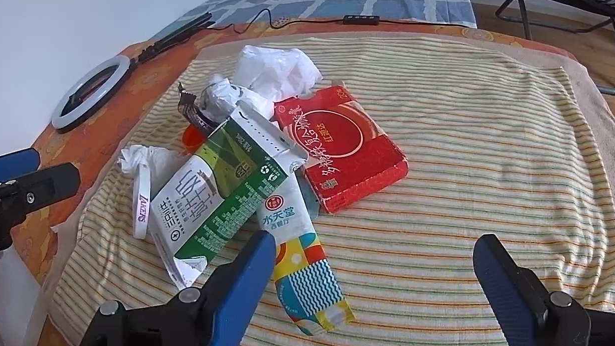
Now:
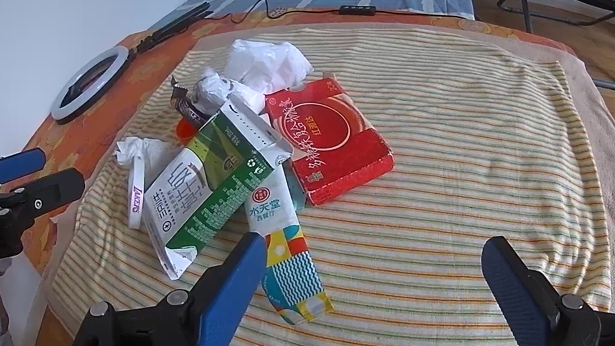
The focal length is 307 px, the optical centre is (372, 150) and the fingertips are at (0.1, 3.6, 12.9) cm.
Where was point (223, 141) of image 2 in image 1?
[234, 147]
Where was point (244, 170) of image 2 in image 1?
[257, 177]
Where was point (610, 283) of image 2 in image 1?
out of view
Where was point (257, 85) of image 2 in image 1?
[267, 92]
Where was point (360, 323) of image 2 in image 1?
[380, 332]
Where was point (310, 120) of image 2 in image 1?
[321, 127]
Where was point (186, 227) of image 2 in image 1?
[196, 236]
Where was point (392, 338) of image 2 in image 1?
[414, 345]
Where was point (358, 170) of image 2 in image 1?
[373, 176]
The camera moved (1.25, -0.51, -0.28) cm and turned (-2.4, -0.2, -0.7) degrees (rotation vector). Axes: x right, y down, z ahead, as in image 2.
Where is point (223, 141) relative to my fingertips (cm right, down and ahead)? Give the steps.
Same point in image 1: (234, 147)
Lens distortion: too large to triangulate
Depth by eye ≈ 22.4 cm
Right of the camera ≈ -11.8 cm
Down from the camera ≈ -0.8 cm
From the fingertips = (right, down, depth) - fingertips = (-11.8, -0.8, 22.4) - (0.1, 3.6, 12.9) = (-11.9, -4.4, 9.5) cm
If I closed now, would that point be between the fingertips? no
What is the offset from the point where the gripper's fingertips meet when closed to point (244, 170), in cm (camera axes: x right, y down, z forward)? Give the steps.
Same point in image 1: (257, 177)
Lens distortion: too large to triangulate
Depth by eye ≈ 20.6 cm
Right of the camera ≈ -9.1 cm
Down from the camera ≈ 1.4 cm
From the fingertips = (right, down, depth) - fingertips = (-9.1, 1.4, 20.6) - (0.1, 3.6, 12.9) = (-9.2, -2.2, 7.7) cm
If I closed now, would that point be between the fingertips? no
